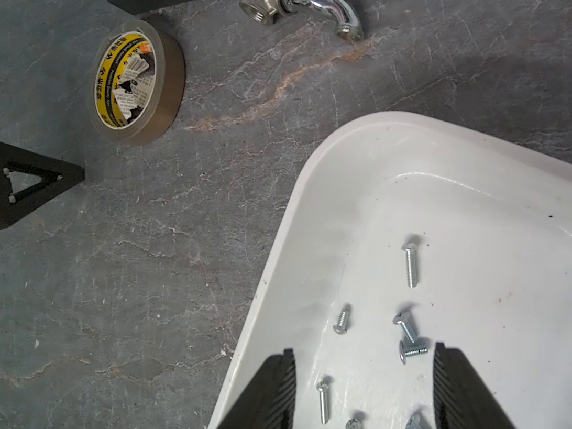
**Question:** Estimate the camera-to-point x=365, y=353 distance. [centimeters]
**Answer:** 21.6 cm

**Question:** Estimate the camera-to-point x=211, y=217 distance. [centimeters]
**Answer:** 29.8 cm

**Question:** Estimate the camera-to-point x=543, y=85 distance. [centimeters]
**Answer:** 16.2 cm

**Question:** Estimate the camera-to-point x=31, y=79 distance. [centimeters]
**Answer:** 46.9 cm

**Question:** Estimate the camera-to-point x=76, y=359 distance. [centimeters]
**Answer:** 38.3 cm

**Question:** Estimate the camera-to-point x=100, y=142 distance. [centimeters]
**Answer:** 38.7 cm

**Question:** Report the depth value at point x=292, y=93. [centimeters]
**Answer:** 25.8 cm

